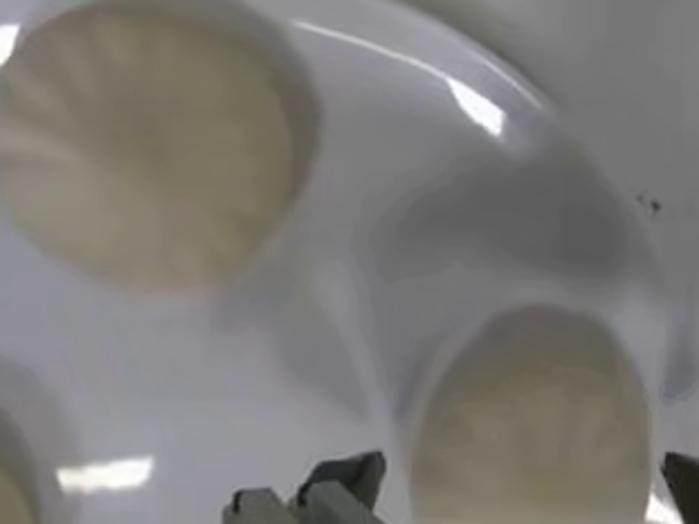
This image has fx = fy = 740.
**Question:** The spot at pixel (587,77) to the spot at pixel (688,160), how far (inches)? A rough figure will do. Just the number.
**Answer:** 2

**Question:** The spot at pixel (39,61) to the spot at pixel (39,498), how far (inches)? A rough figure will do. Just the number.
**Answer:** 5

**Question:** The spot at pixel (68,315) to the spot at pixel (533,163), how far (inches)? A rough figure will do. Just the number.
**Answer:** 6

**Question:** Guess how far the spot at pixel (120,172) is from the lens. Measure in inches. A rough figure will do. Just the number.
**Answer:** 9

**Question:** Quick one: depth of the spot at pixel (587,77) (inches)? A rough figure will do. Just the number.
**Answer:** 10

